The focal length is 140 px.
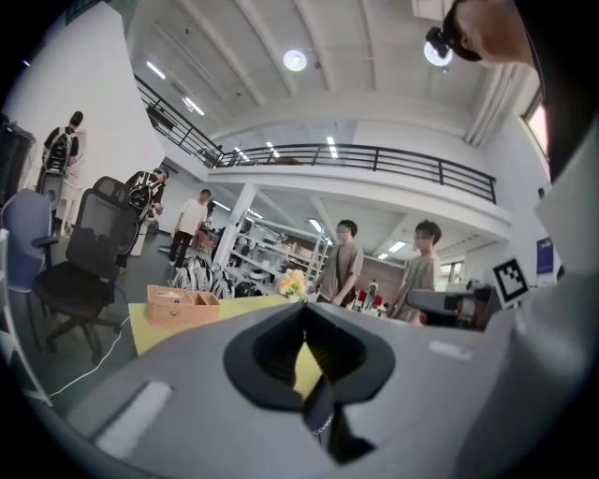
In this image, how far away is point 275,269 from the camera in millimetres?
2738

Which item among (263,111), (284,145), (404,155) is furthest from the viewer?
(263,111)

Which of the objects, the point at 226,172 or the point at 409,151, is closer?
the point at 409,151

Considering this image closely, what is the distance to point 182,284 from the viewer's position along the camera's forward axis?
1.594 meters

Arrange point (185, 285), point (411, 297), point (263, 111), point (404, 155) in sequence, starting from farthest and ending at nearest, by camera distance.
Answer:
point (263, 111)
point (404, 155)
point (185, 285)
point (411, 297)

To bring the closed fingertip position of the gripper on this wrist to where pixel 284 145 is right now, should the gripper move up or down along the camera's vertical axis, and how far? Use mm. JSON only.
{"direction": "up", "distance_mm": 2461}

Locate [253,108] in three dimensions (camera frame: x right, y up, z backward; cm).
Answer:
(-203.7, 538.6, -466.0)

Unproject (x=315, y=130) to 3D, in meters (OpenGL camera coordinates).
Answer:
(0.642, 4.518, -5.267)

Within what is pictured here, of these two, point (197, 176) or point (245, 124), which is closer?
point (197, 176)

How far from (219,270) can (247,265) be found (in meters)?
1.152

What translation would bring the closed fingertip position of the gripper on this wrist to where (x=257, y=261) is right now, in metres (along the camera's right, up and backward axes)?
(-0.891, -0.491, -2.685)

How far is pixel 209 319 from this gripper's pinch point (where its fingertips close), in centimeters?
68.6

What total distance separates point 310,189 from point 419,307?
8.608ft

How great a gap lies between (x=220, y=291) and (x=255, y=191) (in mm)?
2481

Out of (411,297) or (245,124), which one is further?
(245,124)

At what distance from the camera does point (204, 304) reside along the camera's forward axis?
54.5 cm

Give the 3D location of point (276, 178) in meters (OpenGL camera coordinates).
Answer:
(-0.538, 1.254, -2.964)

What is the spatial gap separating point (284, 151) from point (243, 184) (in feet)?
4.931

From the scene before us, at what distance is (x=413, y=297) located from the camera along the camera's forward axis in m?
0.163

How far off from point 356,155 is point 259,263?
3.100 meters

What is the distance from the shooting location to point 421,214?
1899mm

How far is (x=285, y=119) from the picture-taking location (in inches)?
154.00

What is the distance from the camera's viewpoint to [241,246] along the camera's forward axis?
2946mm

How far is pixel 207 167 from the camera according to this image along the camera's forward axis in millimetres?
4124

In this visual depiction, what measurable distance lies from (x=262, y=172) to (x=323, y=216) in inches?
82.51

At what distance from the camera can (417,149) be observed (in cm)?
235.6

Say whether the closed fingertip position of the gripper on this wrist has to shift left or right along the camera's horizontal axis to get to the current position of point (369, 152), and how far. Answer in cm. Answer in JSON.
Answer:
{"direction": "right", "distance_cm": 150.7}
